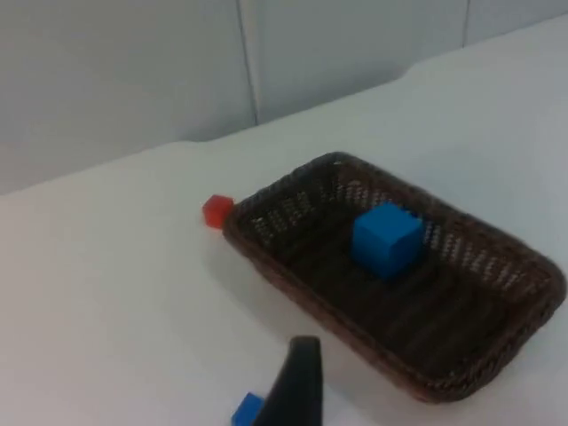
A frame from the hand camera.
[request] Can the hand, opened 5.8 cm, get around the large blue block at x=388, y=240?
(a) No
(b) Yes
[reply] (a) No
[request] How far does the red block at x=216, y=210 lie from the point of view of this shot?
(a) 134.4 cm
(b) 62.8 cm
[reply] (b) 62.8 cm
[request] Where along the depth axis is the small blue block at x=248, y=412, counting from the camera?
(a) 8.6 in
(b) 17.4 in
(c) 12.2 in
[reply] (b) 17.4 in
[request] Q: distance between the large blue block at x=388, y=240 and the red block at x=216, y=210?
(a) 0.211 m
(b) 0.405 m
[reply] (a) 0.211 m
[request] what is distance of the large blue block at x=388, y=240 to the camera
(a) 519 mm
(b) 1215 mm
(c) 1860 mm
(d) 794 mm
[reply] (a) 519 mm
